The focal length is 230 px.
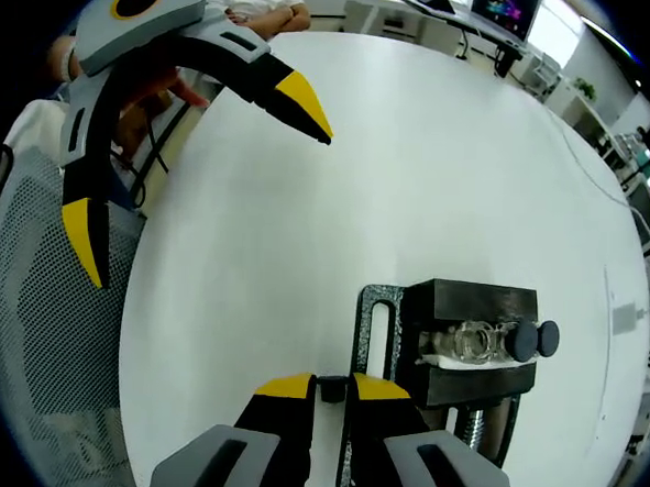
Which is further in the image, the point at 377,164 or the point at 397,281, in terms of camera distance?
the point at 377,164

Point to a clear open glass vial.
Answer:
[463,340]

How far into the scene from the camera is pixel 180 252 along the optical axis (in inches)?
5.90

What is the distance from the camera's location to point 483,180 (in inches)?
7.12

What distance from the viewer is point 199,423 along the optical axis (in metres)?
0.104

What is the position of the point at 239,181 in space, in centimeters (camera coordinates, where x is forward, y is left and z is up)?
(17.2, 6.8, 5.0)

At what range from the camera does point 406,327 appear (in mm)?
121

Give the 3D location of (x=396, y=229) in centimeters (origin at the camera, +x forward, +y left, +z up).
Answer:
(15.8, -5.0, 1.0)

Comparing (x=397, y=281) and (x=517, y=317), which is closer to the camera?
(x=517, y=317)

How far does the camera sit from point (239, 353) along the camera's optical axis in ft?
0.411

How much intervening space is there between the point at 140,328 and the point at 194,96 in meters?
0.187

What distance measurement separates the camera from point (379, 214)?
162 millimetres

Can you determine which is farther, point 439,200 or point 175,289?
point 439,200

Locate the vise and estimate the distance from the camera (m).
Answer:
(474, 371), 0.081 m

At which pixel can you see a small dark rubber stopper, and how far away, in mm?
(332, 387), 113 mm

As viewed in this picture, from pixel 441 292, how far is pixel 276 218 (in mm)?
115

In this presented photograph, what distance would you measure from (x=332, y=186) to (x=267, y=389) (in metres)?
0.139

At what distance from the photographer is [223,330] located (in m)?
0.130

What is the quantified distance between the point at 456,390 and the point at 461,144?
22.4 cm

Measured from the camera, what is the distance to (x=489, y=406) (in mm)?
77
